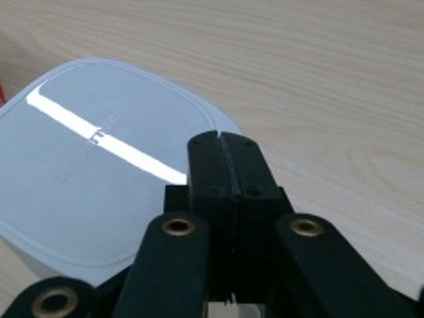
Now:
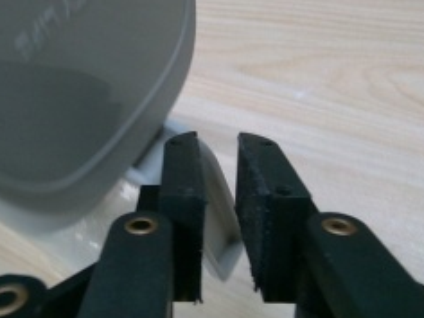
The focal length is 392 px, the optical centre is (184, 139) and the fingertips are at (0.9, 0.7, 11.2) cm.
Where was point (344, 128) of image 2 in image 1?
[327, 203]
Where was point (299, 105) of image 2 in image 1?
[289, 175]
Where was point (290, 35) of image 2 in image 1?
[284, 102]
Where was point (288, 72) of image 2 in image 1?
[280, 141]
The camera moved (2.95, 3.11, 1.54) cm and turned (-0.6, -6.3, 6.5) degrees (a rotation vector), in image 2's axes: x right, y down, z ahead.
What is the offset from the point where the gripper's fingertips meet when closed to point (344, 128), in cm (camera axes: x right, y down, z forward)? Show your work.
Same point in image 1: (327, 203)
Lens distortion: small
Without the rotation = (327, 203) rotated by (0.6, 6.3, -6.5) degrees = (384, 182)
Shift in y = 182 - 128 = 54 px
Pixels from centre = 182 - 139 = 43 px
Depth = (focal length * move down - pixels from centre * move ahead) / shift = (392 * 3.11 - 43 * 1.54) / 54 = (1219.12 - 66.22) / 54 = 1152.9 / 54 = 21.4 cm
Right of the camera = (x - centre x) * depth / focal length = (344 - 184) * 21.4 / 392 = 8.7 cm
Down from the camera = (y - centre y) * depth / focal length = (128 - 139) * 21.4 / 392 = -0.6 cm
From the fingertips = (right, down, depth) - fingertips = (8.7, -0.6, 21.4) - (0.9, 0.7, 11.2) = (7.8, -1.3, 10.2) cm
Is that point where the fingertips would close? no
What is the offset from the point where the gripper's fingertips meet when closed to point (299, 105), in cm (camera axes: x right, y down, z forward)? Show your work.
Same point in image 1: (289, 175)
Lens distortion: small
Without the rotation = (289, 175) rotated by (0.6, 6.3, -6.5) degrees = (340, 157)
Shift in y = 157 - 105 = 52 px
Pixels from centre = 157 - 139 = 18 px
Depth = (focal length * move down - pixels from centre * move ahead) / shift = (392 * 3.11 - 18 * 1.54) / 52 = (1219.12 - 27.72) / 52 = 1191.4 / 52 = 22.9 cm
Right of the camera = (x - centre x) * depth / focal length = (299 - 184) * 22.9 / 392 = 6.7 cm
Down from the camera = (y - centre y) * depth / focal length = (105 - 139) * 22.9 / 392 = -2.0 cm
From the fingertips = (right, down, depth) - fingertips = (6.7, -2.0, 22.9) - (0.9, 0.7, 11.2) = (5.8, -2.7, 11.7) cm
Is that point where the fingertips would close? no
